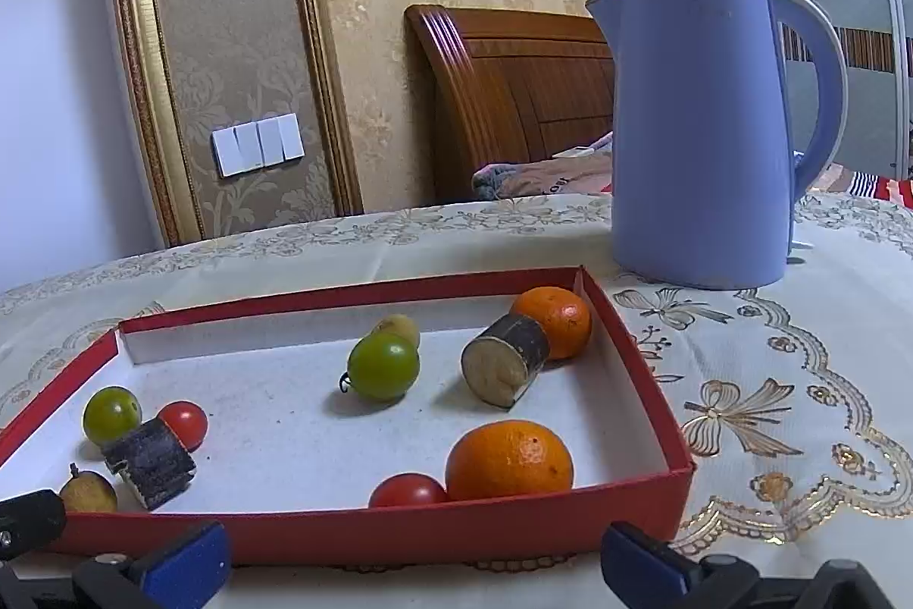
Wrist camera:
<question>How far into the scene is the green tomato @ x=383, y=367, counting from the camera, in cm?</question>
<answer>About 27.4 cm</answer>
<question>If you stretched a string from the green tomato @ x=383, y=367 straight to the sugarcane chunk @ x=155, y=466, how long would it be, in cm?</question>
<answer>About 11.7 cm</answer>
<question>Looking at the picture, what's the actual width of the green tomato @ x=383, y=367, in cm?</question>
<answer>About 3.4 cm</answer>
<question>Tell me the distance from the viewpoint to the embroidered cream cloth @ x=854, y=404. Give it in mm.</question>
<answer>About 224 mm</answer>
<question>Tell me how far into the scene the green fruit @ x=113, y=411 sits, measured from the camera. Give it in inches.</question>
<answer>About 10.7 in</answer>
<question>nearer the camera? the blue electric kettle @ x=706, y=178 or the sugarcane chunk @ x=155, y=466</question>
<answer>The sugarcane chunk</answer>
